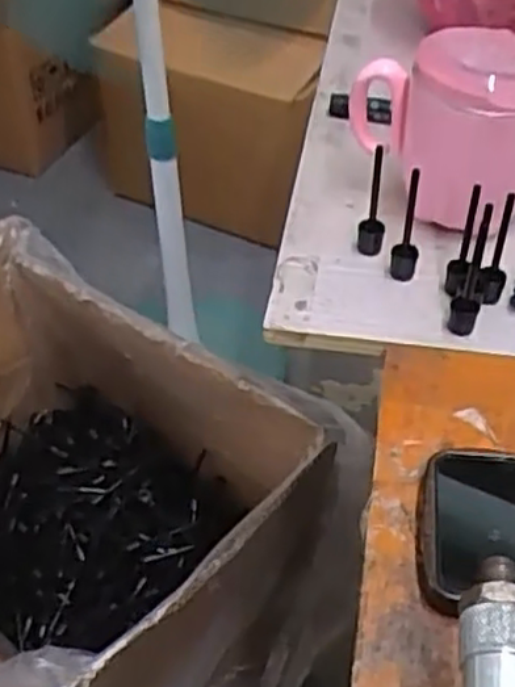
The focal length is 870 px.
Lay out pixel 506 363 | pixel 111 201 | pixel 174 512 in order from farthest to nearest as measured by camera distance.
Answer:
pixel 111 201, pixel 174 512, pixel 506 363

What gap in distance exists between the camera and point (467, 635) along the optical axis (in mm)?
241

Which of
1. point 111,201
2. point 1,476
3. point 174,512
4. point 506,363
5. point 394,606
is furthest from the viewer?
point 111,201

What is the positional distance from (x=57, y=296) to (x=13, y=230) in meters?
0.112

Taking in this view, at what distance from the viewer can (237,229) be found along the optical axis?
1745 millimetres

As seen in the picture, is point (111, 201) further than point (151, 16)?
Yes

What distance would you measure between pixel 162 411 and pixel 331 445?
0.276 meters

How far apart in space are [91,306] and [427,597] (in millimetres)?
634

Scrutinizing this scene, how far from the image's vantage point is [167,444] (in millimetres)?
1027

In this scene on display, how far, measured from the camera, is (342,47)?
0.690 metres

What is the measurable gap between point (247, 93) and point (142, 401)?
2.389 feet

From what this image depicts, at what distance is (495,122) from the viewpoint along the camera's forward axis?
446mm

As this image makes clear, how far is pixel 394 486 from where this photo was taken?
1.211 ft

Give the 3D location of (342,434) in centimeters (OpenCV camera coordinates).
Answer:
(7.6, 8.1, 76.5)

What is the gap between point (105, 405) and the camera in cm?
108.0

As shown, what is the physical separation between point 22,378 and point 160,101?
0.385 m

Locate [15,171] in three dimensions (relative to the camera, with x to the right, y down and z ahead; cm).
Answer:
(-47.3, -33.0, 184.2)

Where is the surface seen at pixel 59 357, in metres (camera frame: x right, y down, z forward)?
(-0.234, 0.021, 1.074)

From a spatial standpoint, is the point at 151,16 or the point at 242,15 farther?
the point at 242,15

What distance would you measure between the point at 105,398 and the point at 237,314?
26.11 inches

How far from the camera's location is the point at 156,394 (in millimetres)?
937

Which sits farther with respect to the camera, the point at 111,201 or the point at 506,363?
the point at 111,201

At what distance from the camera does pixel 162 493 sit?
978 mm
